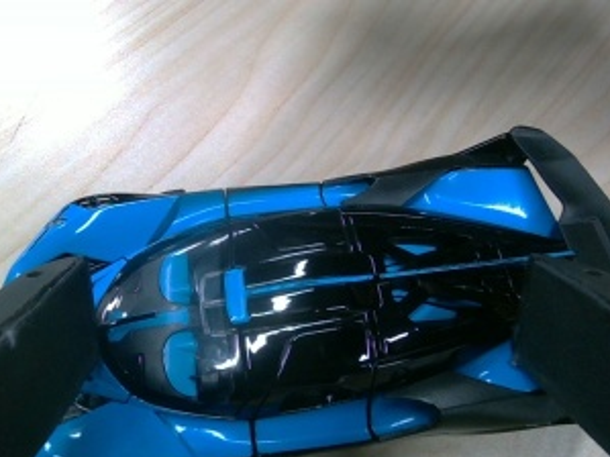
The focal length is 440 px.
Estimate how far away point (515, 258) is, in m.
0.100
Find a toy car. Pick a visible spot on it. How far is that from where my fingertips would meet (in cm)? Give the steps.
Where the fingertips would meet: pixel (299, 274), depth ≈ 11.4 cm
Toy car: pixel (307, 302), depth ≈ 8.9 cm
Forward = object depth - fingertip depth = 8.9 - 11.4 = -2.5 cm
Right of the fingertips ≈ 0.0 cm
Down from the fingertips ≈ 0.4 cm
Distance = sqrt(forward^2 + right^2 + down^2) = sqrt((-2.5)^2 + 0.0^2 + 0.4^2) = 2.5 cm
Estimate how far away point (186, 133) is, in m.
0.148
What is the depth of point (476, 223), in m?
0.105
